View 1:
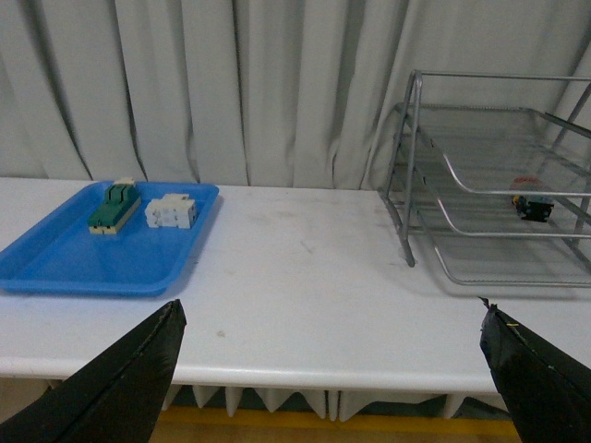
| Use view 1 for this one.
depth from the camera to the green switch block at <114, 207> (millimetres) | 638 |
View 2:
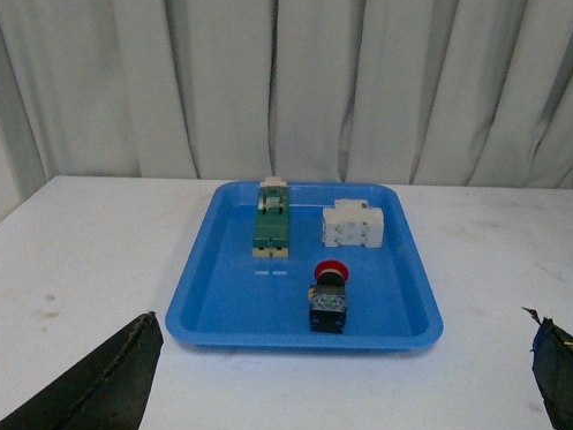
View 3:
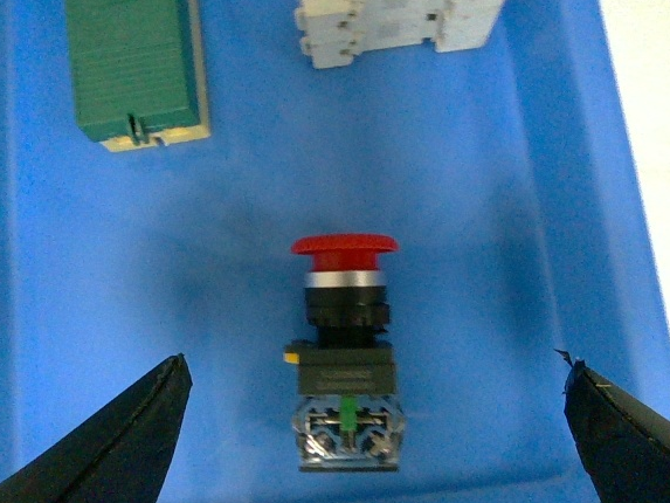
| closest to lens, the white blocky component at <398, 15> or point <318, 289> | point <318, 289> |
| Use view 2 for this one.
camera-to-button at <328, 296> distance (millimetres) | 456 |
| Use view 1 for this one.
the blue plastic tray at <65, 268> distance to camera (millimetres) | 538 |
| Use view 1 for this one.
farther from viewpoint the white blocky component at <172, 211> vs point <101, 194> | point <101, 194> |
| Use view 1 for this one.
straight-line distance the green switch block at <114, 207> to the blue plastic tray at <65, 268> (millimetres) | 140 |
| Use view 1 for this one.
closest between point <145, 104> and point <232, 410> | point <145, 104> |
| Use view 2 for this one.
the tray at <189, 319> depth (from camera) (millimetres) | 452 |
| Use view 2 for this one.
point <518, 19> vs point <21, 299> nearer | point <21, 299> |
